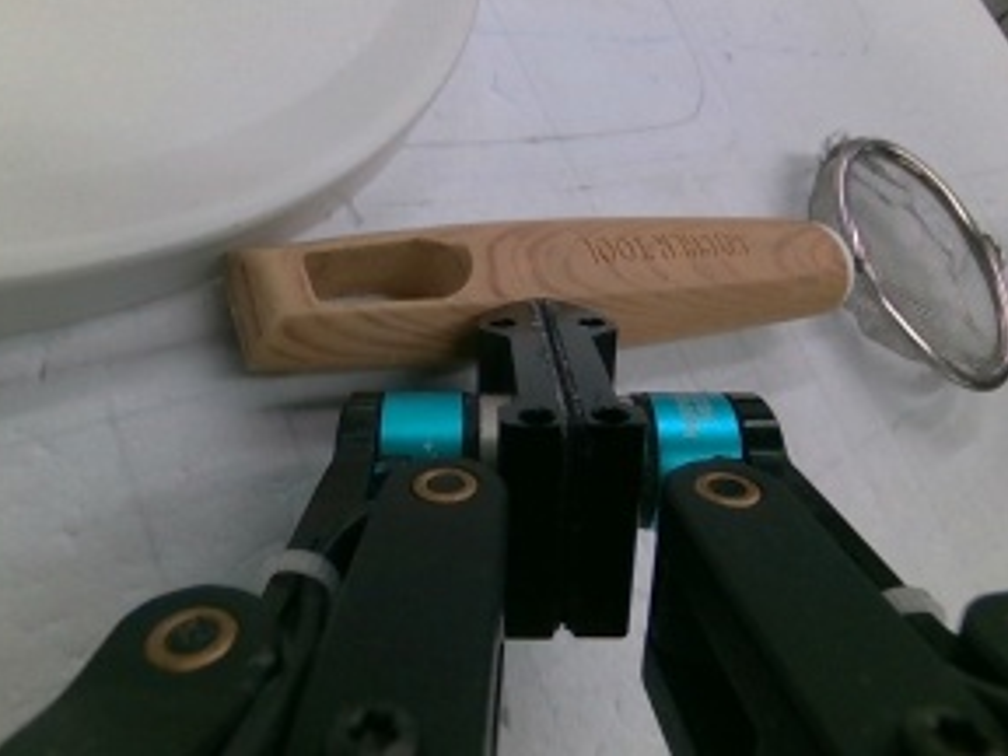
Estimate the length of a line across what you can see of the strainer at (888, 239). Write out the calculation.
True size ≈ 7.0 cm
Opposite edges: (824, 161), (1005, 379)
Size in the image = √((1005 − 824)² + (379 − 161)²) = 283 px
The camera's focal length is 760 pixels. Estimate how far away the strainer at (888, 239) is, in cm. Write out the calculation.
Distance = focal length × true size ÷ size in the image = 760 × 7.0 ÷ 283 = 18.8 cm
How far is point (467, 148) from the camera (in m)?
0.134
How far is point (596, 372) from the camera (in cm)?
8.1
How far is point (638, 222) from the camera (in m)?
0.111
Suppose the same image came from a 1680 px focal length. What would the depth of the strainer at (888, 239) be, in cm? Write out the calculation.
Distance = focal length × true size ÷ size in the image = 1680 × 7.0 ÷ 283 = 41.6 cm
